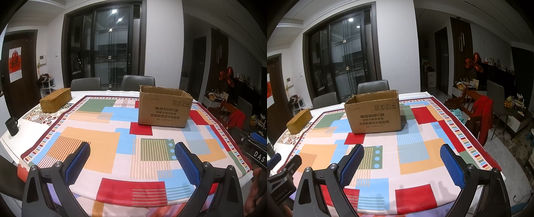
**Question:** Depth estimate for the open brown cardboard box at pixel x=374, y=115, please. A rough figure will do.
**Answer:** About 407 mm

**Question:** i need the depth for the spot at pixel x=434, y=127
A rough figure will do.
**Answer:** About 459 mm

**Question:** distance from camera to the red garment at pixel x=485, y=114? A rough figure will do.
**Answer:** About 522 mm

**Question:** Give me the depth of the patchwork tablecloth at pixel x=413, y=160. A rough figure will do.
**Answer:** About 314 mm

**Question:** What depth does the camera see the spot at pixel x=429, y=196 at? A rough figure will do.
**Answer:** About 197 mm

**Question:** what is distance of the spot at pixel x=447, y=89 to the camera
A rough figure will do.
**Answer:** About 2798 mm

